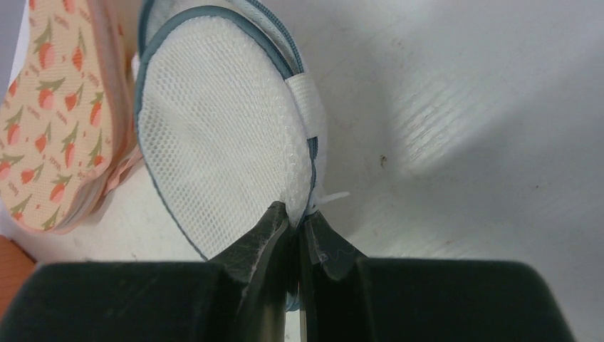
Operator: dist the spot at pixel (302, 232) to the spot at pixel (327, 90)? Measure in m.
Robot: 0.097 metres
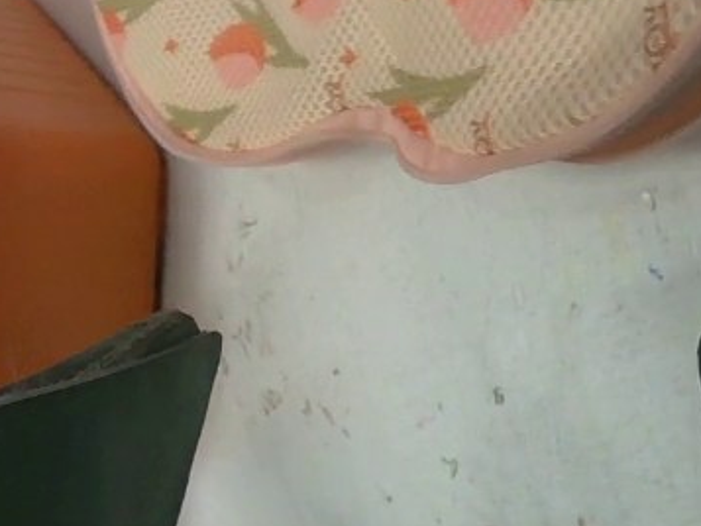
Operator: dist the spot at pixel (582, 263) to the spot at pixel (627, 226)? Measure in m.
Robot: 0.018 metres
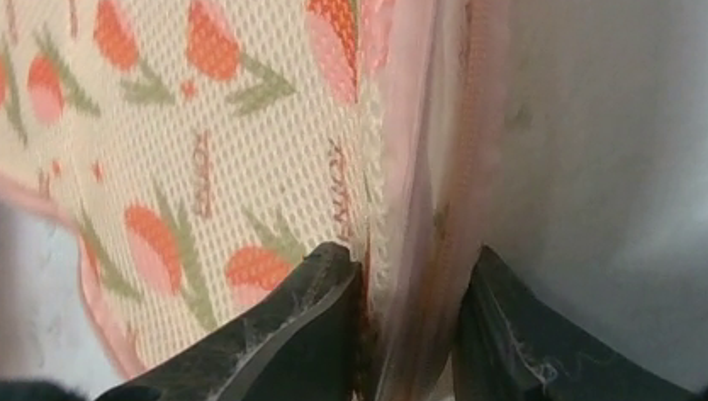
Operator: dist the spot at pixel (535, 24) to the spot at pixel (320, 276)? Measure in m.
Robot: 0.062 metres
